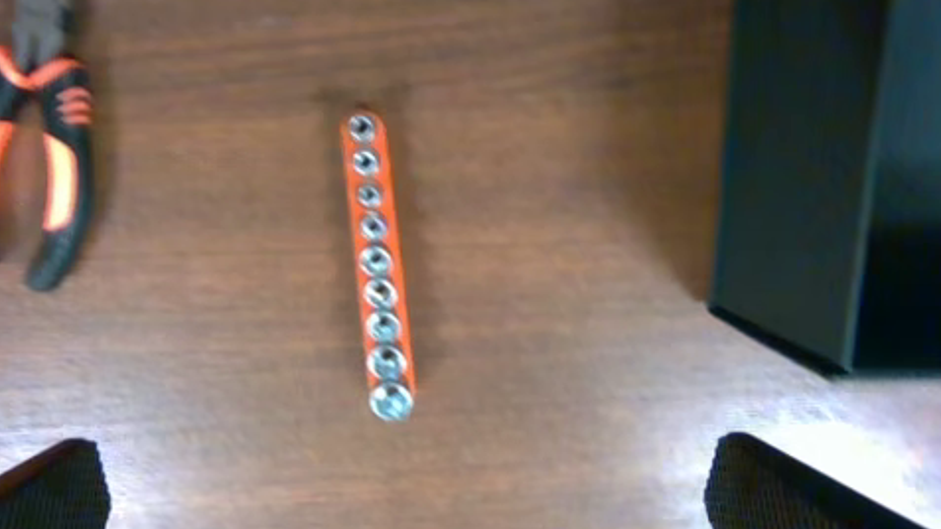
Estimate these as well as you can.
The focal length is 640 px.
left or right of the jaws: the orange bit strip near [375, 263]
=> Looks like left.
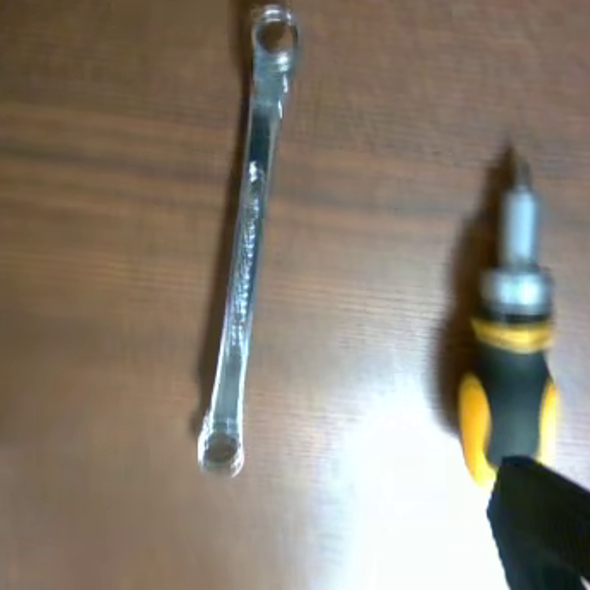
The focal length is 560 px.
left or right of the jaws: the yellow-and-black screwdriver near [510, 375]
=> Looks like right.
